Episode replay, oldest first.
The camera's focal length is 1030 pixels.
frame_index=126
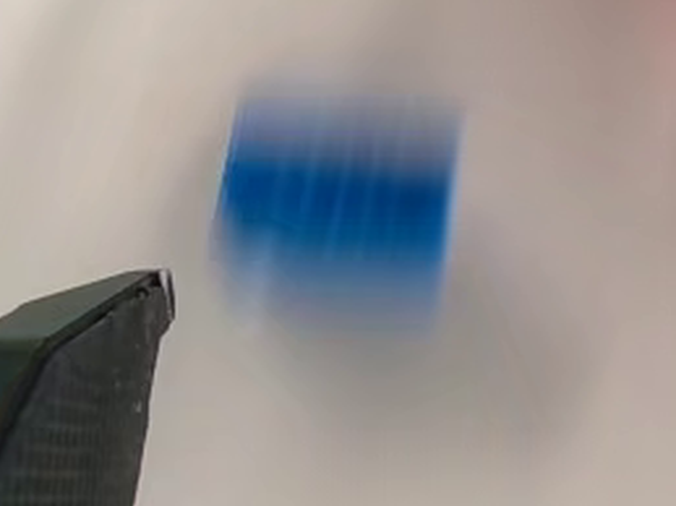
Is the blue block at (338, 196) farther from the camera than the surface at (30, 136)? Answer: no
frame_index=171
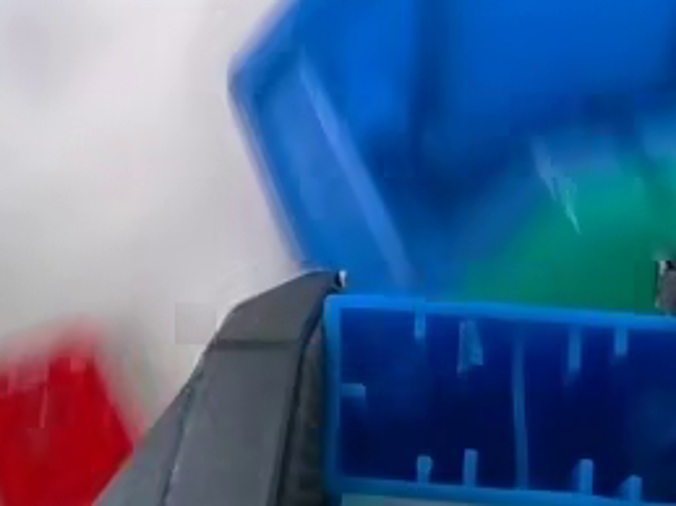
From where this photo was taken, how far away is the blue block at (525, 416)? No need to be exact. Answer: 82 mm
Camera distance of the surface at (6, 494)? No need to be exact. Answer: 219 mm
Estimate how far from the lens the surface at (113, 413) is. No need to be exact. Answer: 231 mm
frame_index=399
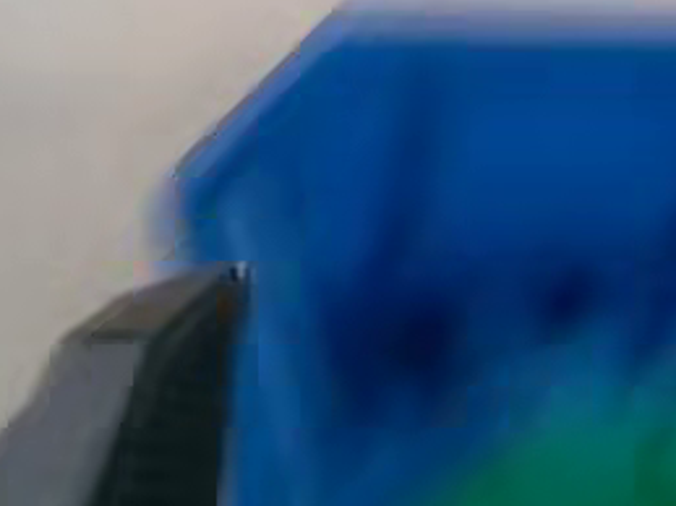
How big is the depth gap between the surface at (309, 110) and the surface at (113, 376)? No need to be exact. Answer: 158 mm
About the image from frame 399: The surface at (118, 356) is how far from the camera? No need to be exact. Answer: 77 mm
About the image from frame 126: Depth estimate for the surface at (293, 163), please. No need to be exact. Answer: 155 mm
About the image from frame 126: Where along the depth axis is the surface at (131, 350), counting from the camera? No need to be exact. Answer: 96 mm
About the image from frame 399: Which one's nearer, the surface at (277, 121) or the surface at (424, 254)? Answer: the surface at (277, 121)
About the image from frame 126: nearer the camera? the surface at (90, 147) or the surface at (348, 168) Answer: the surface at (348, 168)
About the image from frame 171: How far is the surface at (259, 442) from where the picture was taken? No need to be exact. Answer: 71 mm
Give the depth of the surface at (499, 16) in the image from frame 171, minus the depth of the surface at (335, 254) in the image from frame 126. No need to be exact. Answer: 150 mm
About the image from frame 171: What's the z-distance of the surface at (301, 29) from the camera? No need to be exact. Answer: 277 mm
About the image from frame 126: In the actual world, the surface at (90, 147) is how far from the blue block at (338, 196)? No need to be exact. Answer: 54 mm
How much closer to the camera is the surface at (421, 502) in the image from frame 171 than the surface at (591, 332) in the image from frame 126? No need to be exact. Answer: 77 mm
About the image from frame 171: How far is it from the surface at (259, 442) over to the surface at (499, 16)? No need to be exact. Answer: 249 mm
